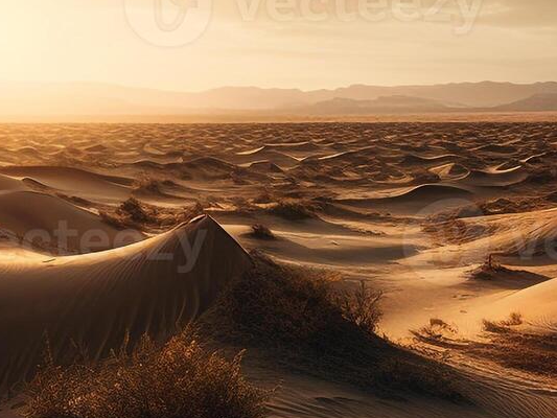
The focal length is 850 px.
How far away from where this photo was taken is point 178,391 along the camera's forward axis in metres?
6.56

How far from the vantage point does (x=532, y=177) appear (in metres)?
40.2

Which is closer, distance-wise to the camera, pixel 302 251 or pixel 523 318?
pixel 523 318

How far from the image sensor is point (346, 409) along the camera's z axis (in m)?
9.62

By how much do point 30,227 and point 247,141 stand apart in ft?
187

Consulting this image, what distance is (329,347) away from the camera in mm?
11392

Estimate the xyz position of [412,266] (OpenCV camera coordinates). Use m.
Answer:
(3.55, 1.54, 21.99)

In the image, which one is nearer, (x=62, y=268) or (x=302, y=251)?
(x=62, y=268)

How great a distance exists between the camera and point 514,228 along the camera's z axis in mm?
27031

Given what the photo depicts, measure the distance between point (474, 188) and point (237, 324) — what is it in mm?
28582

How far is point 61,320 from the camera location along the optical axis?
37.3 feet

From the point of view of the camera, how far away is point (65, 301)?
11786 millimetres

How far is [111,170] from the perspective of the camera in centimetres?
4456

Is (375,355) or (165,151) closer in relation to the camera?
(375,355)

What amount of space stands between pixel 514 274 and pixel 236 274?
33.7ft

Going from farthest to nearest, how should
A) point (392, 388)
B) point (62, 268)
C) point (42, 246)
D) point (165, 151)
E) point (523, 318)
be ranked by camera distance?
point (165, 151)
point (42, 246)
point (523, 318)
point (62, 268)
point (392, 388)

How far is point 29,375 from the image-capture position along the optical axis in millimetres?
10286

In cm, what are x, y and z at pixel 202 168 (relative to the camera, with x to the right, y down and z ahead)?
(-389, -204, 4630)

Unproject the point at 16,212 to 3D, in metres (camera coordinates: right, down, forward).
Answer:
(-6.93, 0.17, 23.79)

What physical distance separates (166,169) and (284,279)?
33.3 metres

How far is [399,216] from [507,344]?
1765cm

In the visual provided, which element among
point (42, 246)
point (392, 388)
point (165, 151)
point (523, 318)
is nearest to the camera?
point (392, 388)

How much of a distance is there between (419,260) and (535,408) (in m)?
12.4
